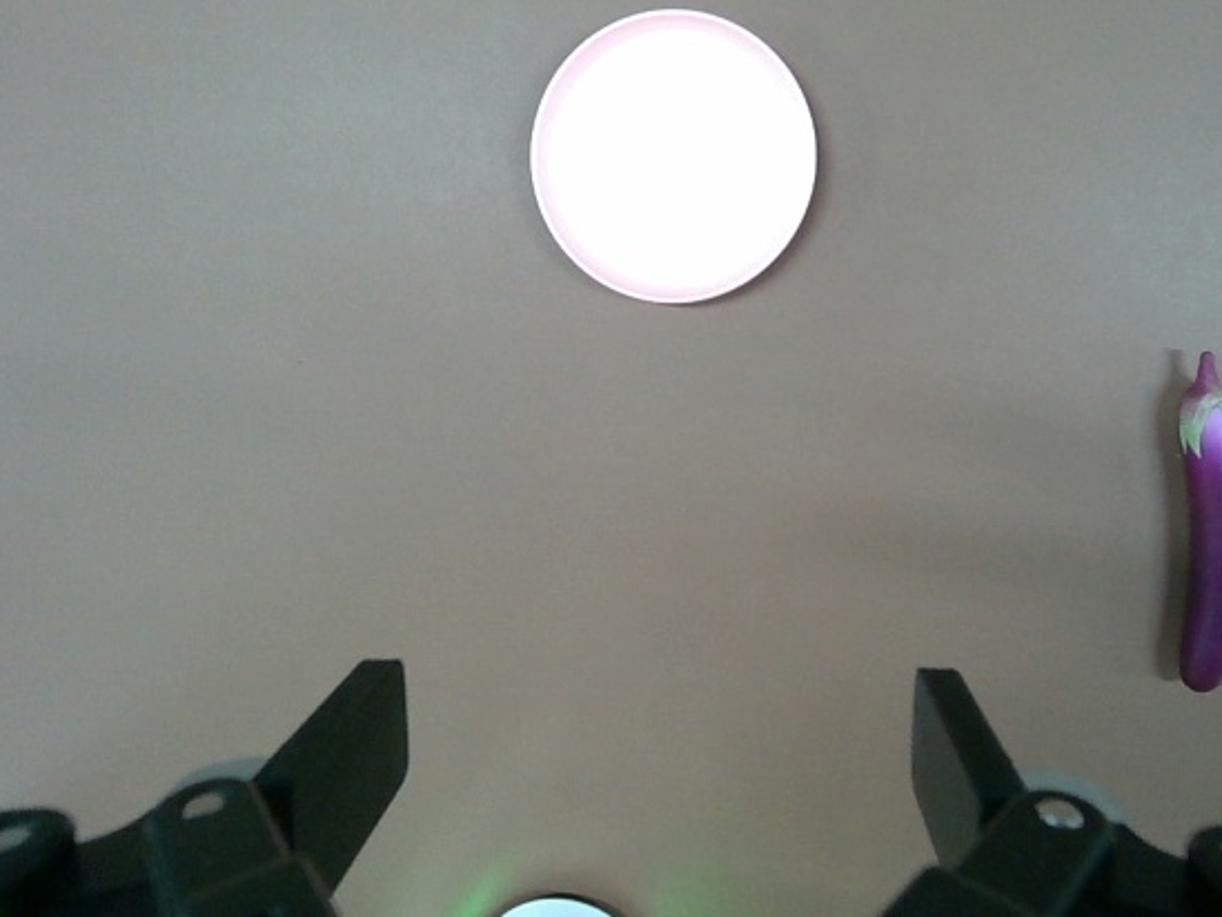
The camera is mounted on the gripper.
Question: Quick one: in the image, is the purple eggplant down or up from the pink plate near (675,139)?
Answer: down

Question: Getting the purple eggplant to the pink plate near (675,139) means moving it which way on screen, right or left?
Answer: left

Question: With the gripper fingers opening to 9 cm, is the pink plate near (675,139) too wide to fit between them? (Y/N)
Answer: Y

